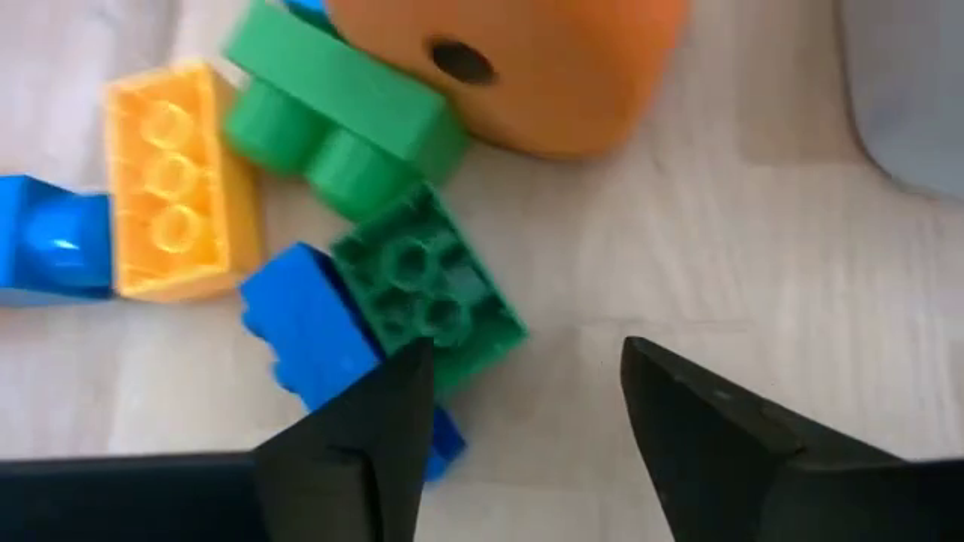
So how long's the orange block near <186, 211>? I'd say 68 mm.
